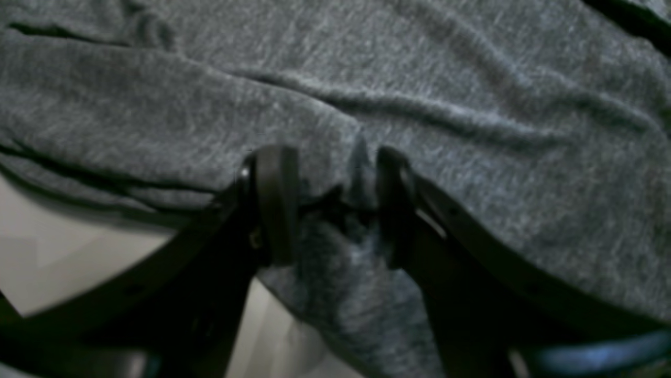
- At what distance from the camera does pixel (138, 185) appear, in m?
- 0.130 meters
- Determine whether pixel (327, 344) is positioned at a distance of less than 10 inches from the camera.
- Yep
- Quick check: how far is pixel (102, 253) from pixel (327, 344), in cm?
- 12.2 centimeters
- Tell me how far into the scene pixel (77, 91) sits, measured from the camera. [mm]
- 149 millimeters
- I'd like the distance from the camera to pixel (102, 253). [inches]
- 5.7 inches
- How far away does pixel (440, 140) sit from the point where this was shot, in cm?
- 14.3 centimeters
